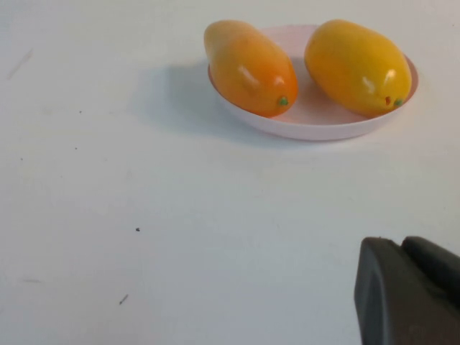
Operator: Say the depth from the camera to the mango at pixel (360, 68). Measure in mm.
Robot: approximately 337 mm
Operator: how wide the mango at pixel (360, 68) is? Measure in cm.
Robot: approximately 6.4 cm
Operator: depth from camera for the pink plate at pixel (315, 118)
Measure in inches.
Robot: approximately 14.5 in
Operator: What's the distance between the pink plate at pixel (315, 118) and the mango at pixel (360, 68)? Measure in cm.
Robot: approximately 5.4 cm
